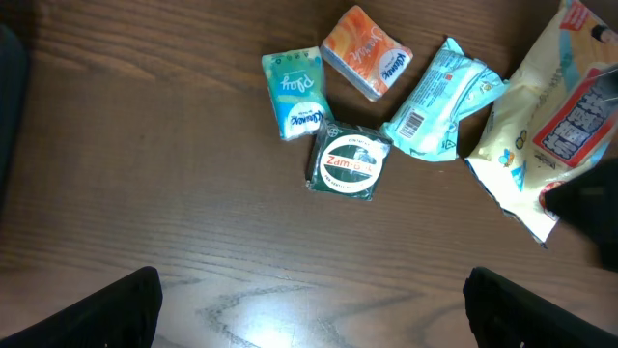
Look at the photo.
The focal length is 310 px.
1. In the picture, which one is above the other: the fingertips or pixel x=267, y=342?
the fingertips
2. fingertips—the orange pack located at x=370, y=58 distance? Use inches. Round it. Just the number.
9
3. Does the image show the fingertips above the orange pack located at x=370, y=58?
no
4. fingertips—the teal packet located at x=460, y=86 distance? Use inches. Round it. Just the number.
10
